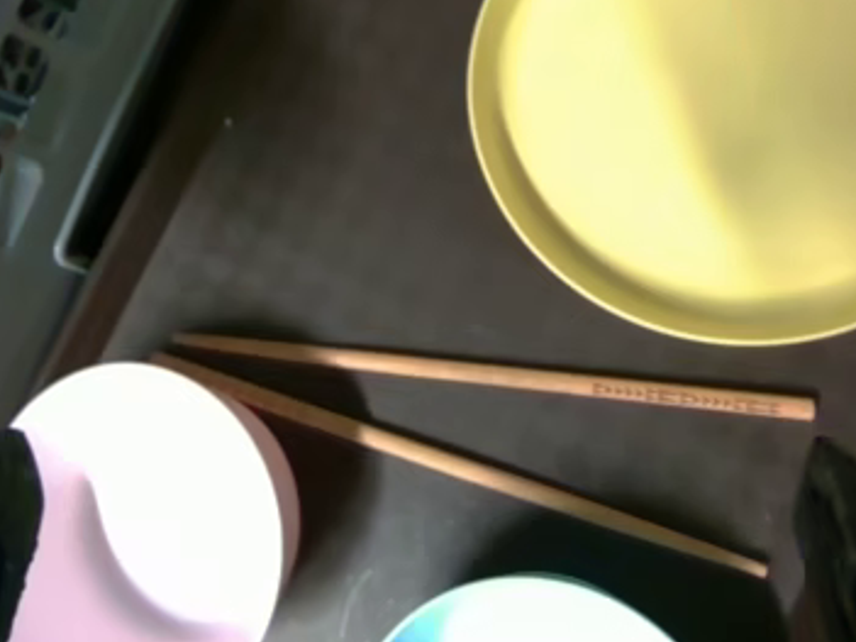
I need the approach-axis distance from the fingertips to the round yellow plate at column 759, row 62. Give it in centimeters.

The round yellow plate at column 759, row 62 is 22 cm ahead.

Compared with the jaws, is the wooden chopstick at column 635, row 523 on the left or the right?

From what I can see, right.

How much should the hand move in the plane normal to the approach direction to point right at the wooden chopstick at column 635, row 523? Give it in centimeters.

It's 8 cm right and 14 cm down.

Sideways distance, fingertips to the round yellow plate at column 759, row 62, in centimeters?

Estimate: 13 cm right.

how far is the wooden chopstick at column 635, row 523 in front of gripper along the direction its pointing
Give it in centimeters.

13 cm in the pointing direction.

